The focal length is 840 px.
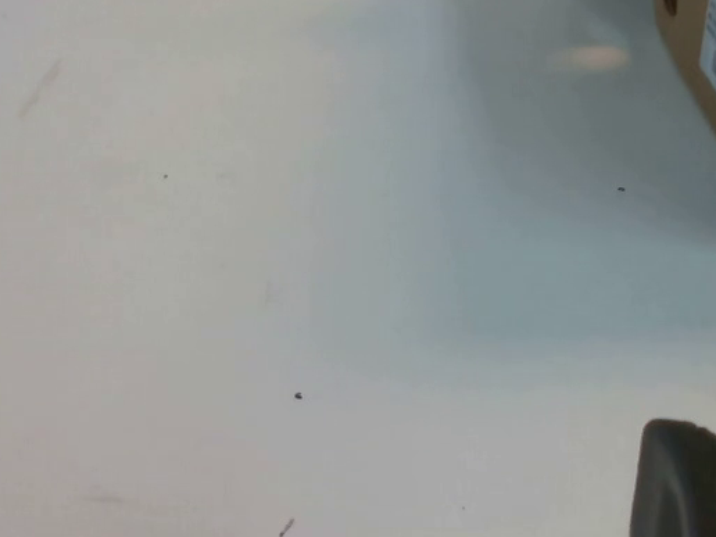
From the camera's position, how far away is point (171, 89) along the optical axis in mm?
462

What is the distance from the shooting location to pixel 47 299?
338 mm

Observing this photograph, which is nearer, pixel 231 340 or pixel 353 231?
pixel 231 340

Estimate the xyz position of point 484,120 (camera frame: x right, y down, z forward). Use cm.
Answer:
(6.2, -7.2, 41.3)

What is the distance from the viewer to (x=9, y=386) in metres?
0.303

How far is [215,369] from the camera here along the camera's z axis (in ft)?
0.988

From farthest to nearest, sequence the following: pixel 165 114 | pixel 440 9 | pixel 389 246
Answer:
pixel 440 9 > pixel 165 114 > pixel 389 246

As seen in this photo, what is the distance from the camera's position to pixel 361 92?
0.444 metres

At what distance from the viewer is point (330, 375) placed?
294mm

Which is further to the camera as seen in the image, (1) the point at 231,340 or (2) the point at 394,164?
(2) the point at 394,164

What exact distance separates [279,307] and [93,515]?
0.336 ft

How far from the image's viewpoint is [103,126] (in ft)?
1.432

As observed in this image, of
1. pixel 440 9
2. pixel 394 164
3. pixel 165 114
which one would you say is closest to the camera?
pixel 394 164

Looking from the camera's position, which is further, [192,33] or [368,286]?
[192,33]

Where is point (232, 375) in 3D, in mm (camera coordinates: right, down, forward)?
(-44, 38, 298)

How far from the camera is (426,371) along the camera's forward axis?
0.292m

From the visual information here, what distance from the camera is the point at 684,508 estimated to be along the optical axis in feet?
0.272

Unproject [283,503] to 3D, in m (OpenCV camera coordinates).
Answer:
(-0.023, 0.072, 0.256)

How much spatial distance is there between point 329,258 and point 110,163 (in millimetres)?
134

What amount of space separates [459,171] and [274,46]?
165 millimetres

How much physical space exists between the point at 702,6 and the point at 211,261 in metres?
0.247

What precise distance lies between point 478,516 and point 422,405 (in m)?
0.046

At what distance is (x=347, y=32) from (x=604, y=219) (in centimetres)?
21.8
